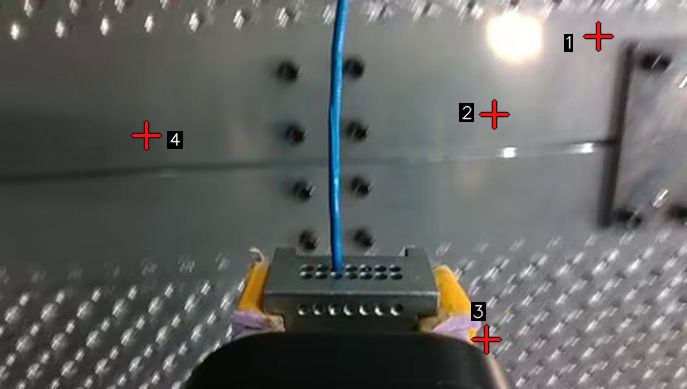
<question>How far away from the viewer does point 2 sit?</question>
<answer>23.3 centimetres.</answer>
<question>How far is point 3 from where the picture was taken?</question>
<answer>28.1 centimetres.</answer>
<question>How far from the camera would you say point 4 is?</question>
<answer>23.1 centimetres.</answer>
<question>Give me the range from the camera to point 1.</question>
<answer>22.1 centimetres.</answer>
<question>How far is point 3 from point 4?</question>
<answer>21.3 centimetres.</answer>
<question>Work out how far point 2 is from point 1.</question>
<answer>5.6 centimetres.</answer>
